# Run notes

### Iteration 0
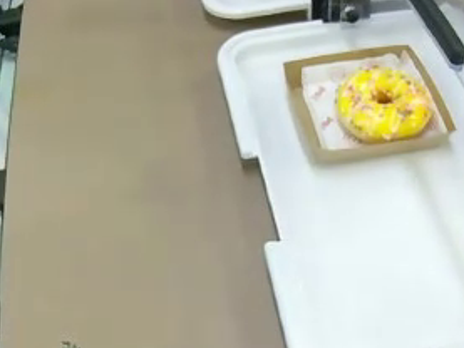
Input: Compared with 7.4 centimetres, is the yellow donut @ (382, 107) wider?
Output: Yes.
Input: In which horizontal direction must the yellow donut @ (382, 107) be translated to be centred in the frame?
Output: left

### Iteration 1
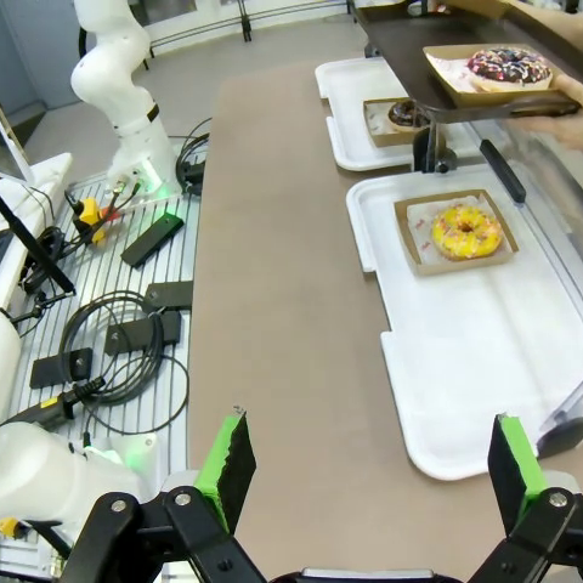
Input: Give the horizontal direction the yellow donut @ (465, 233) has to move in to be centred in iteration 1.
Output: left
